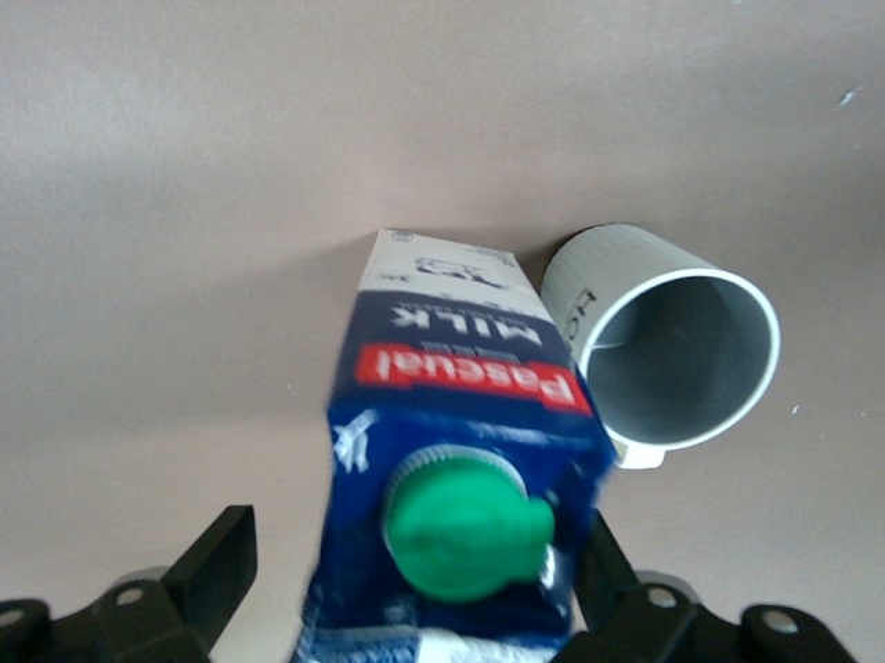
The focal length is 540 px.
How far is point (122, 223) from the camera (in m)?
0.282
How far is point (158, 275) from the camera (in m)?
0.294
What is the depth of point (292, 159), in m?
0.272
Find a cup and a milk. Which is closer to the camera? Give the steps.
Cup: at (679, 344), depth: about 28.6 cm
Milk: at (457, 416), depth: about 11.8 cm
Comparison: 11.8 < 28.6
Closer: milk
